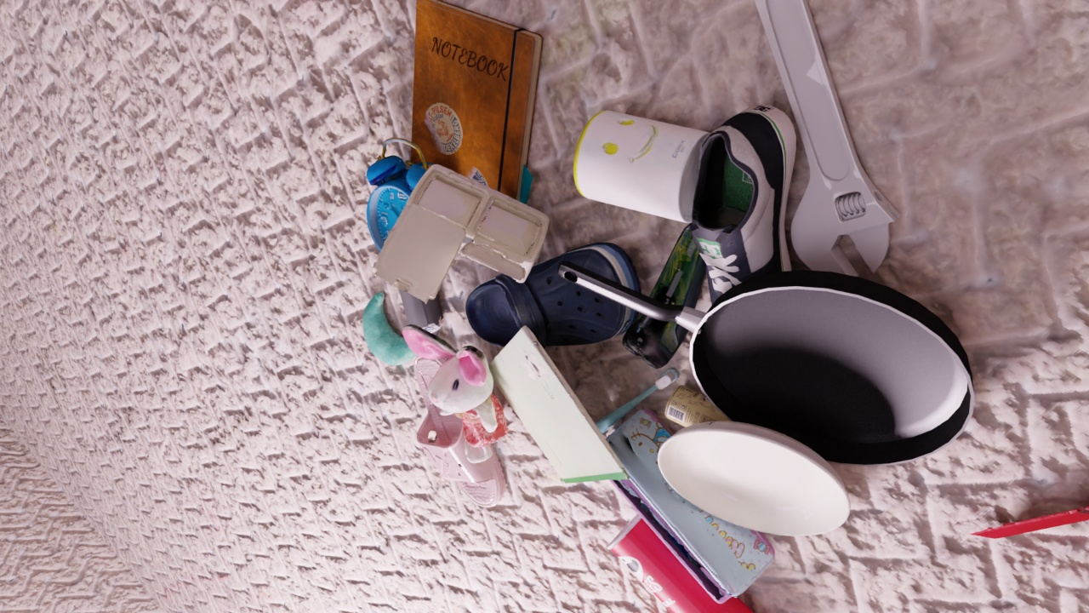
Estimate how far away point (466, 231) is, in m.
0.728
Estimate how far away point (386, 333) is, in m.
1.073
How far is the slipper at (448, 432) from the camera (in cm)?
106.9
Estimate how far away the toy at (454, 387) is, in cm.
97.0
